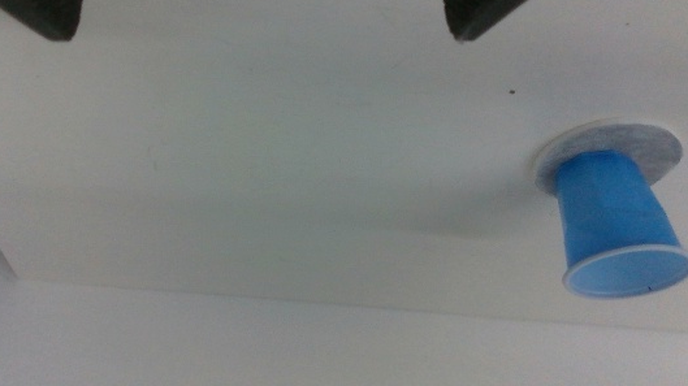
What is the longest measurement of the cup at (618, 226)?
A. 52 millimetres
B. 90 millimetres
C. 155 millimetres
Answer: B
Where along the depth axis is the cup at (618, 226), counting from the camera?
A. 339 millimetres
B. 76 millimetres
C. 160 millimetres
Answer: A
